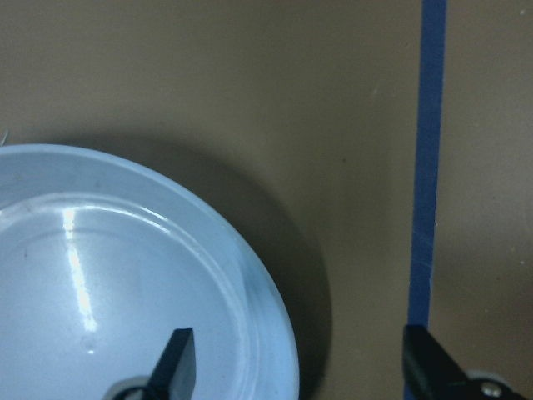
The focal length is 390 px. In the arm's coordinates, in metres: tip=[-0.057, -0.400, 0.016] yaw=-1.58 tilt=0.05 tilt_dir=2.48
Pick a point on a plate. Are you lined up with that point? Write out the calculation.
Plate: pixel (125, 291)
Spot straight below the gripper: (296, 334)
Error right in the picture ≈ -0.079 m
Error up in the picture ≈ 0.014 m
Picture right, in the arm's axes = (cos(yaw), sin(yaw)) = (cos(-1.58), sin(-1.58)) = (-0.009, -1.000)
Picture up, in the arm's axes = (-sin(yaw), cos(yaw)) = (1.000, -0.009)
Move = error right × picture right + error up × picture up = -0.079 × (-0.009, -1.000) + 0.014 × (1.000, -0.009) = (0.015, 0.079) m
New position = tip + move = (-0.057, -0.400) + (0.015, 0.079) = (-0.042, -0.321) m
Length of the move = √(0.015² + 0.079²) = 0.080 m
Lined up (within 0.02 m)? 0.080 ≥ 0.02, so no
